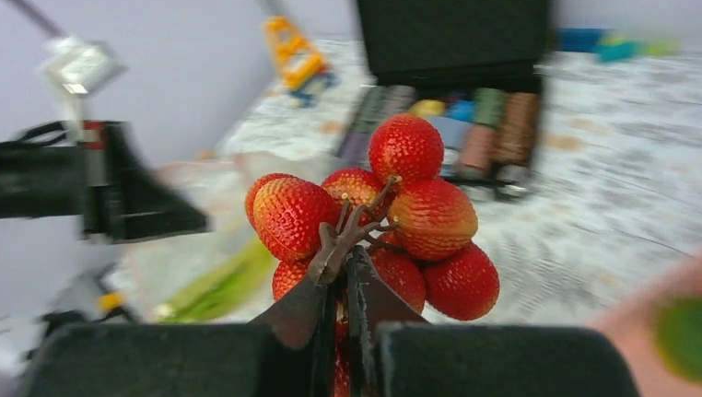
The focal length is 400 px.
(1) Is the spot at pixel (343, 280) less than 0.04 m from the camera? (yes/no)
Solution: no
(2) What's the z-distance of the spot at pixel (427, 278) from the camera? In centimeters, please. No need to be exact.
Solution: Approximately 18 cm.
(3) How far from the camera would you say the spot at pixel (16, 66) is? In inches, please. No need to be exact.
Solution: I'd say 25 in.
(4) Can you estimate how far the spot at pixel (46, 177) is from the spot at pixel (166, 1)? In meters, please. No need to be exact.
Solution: About 0.63 m apart.
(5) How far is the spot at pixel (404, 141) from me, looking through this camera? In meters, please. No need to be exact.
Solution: 0.18 m from the camera.
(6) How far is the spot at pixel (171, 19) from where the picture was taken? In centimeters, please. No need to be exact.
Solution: 80 cm or so.
